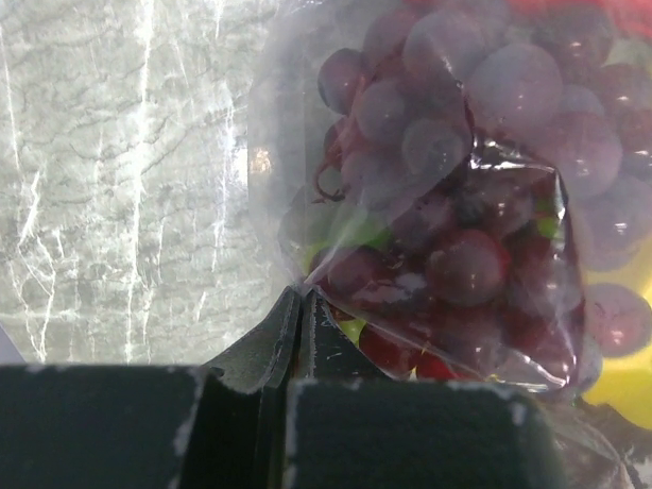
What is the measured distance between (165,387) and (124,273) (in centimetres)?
19.3

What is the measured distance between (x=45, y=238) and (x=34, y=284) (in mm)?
30

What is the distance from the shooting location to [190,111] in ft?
0.545

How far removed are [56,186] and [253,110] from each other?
96 millimetres

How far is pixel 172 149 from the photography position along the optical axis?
17.4 centimetres

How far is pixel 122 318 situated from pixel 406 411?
0.221 metres

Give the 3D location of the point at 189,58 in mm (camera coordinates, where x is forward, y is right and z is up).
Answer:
(157, -52, 70)

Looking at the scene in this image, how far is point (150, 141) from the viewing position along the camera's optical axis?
0.565 ft

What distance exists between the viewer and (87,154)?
0.174 m

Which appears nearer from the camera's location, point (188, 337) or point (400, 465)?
point (400, 465)

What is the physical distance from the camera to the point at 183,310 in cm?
21.6

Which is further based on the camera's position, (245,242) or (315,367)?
(245,242)

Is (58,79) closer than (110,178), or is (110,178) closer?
(58,79)

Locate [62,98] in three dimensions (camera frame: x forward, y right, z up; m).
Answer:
(0.163, -0.105, 0.058)

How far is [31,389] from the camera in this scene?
0.032 metres

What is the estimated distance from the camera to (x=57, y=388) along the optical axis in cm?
3.2

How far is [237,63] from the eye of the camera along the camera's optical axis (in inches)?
6.21

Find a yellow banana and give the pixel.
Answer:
(633,373)
